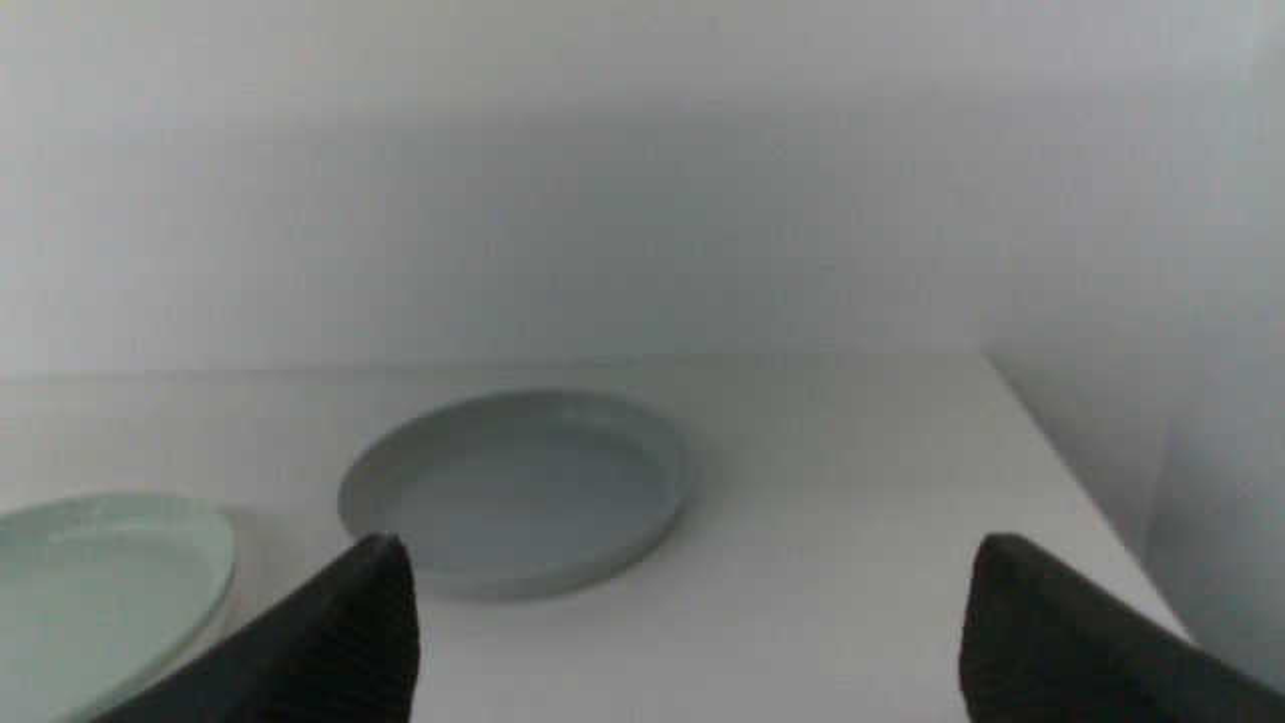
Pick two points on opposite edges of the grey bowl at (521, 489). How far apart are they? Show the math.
True size ≈ 18.4 cm
Edges: (338, 495), (691, 495)
Apparent size = 691 - 338 = 353 px
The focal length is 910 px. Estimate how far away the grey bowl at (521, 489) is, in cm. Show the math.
Distance = focal length · true size / apparent size = 910 · 18.4 / 353 = 47.4 cm
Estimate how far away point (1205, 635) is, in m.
0.61
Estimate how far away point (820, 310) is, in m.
0.65
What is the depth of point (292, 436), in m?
0.58
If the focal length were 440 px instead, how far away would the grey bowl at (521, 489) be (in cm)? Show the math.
Distance = focal length · true size / apparent size = 440 · 18.4 / 353 = 22.9 cm
